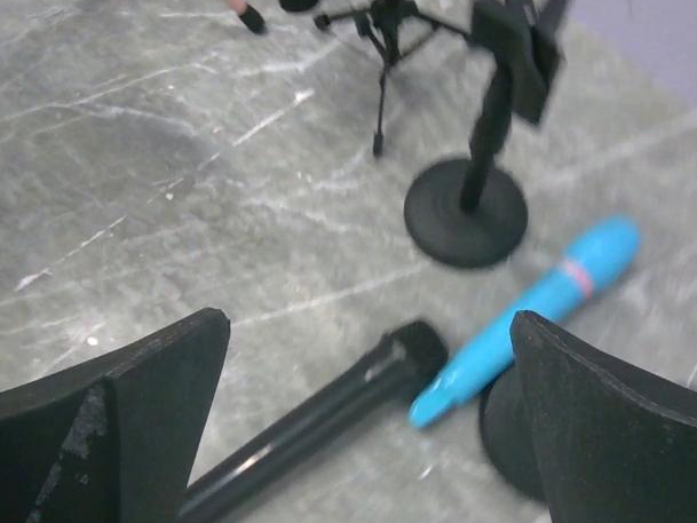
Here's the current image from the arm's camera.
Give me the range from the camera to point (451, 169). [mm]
445 mm

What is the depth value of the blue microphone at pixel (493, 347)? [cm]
36.8 cm

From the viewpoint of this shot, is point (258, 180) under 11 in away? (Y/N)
N

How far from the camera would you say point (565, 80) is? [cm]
48.9 cm

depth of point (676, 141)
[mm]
455 mm

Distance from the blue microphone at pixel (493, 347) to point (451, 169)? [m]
0.167 m

